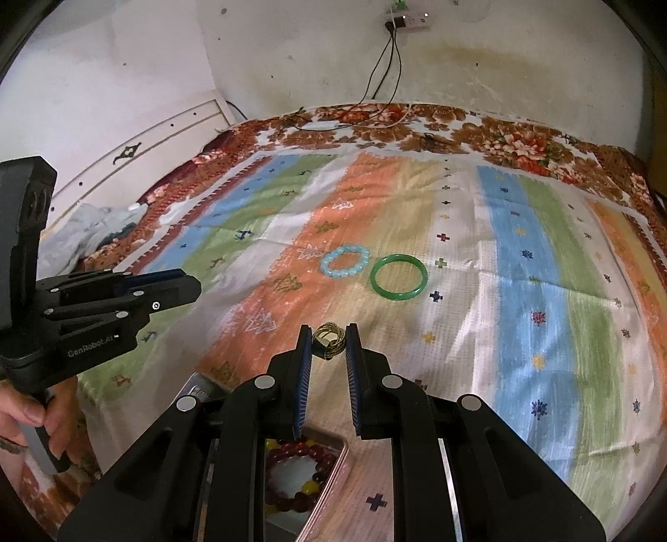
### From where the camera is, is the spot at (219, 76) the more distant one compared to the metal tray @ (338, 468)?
yes

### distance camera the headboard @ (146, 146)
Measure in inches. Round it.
around 29 inches

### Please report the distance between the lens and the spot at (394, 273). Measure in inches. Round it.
around 13 inches

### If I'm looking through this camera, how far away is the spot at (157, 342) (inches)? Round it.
around 11 inches

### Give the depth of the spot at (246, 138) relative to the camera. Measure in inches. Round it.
around 36 inches

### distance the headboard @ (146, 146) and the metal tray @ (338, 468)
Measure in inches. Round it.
around 46 inches

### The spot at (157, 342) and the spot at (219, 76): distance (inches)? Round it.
around 53 inches

